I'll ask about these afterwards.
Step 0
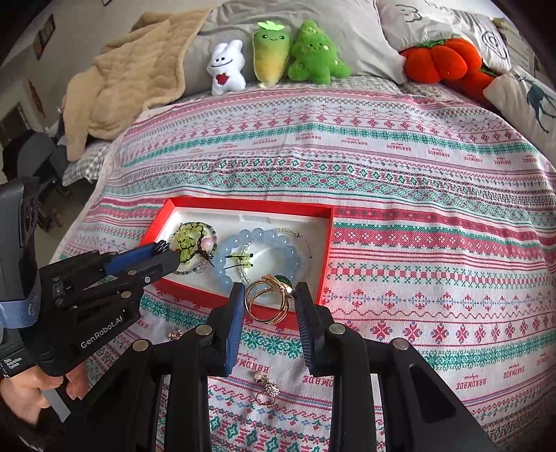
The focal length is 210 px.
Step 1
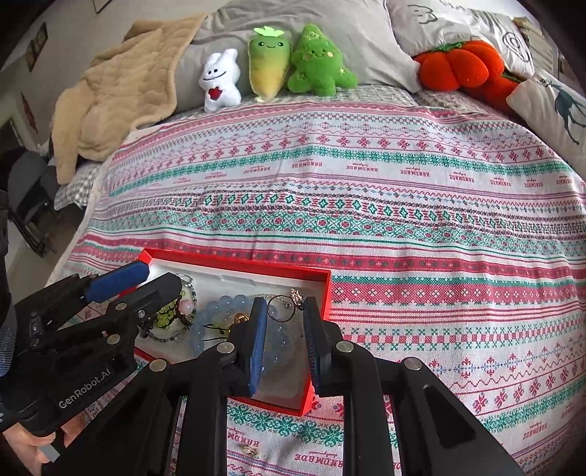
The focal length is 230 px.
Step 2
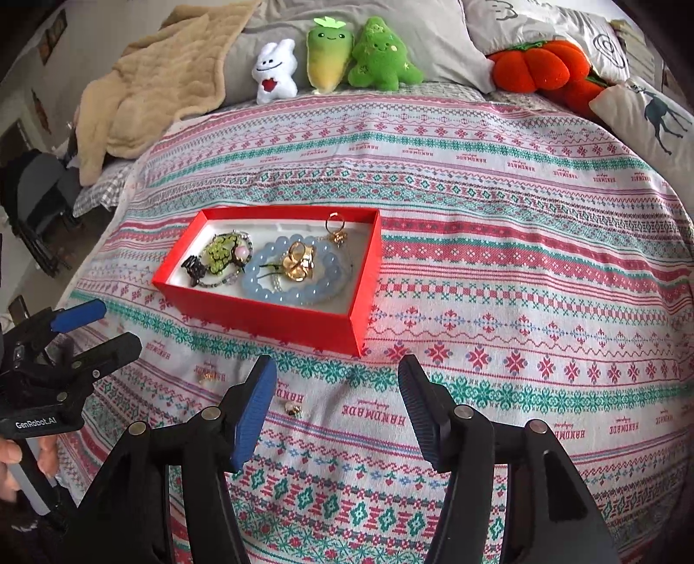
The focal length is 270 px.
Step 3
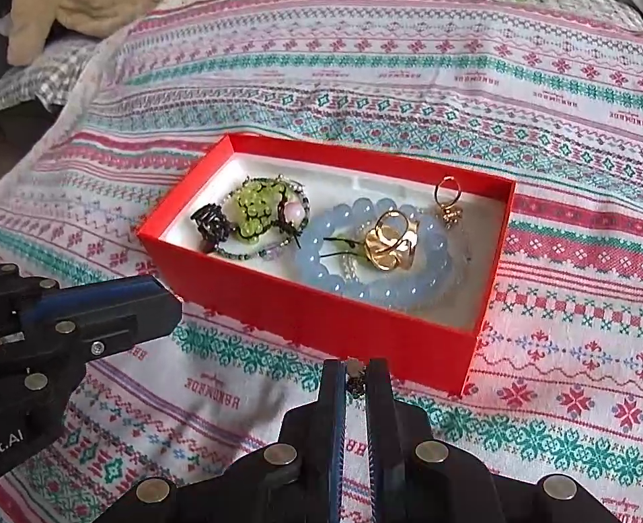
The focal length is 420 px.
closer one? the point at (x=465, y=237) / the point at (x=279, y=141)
the point at (x=465, y=237)
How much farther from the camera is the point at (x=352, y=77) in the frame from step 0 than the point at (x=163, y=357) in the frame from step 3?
10.1 inches
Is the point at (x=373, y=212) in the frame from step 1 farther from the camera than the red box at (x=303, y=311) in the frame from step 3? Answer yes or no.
yes
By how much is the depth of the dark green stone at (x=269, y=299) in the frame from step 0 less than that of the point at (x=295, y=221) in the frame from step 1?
3.3 inches
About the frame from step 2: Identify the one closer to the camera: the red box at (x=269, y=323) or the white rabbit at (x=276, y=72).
the red box
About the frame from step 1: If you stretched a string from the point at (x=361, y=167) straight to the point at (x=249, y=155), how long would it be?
about 6.6 inches
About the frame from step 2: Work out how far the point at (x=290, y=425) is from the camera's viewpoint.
about 6.5 inches
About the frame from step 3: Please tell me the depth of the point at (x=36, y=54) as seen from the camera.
about 34.7 inches
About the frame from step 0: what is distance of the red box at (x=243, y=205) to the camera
about 7.9 inches
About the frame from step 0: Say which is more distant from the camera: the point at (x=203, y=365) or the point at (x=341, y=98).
the point at (x=341, y=98)
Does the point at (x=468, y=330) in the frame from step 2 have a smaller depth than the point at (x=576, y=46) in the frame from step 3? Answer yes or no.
yes
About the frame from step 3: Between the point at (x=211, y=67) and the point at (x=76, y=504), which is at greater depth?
the point at (x=211, y=67)
